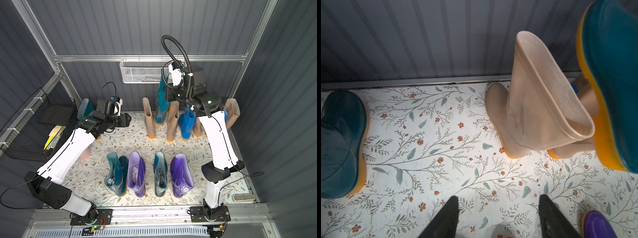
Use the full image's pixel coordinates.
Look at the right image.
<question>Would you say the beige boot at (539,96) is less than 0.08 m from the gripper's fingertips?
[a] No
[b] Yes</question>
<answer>[a] No</answer>
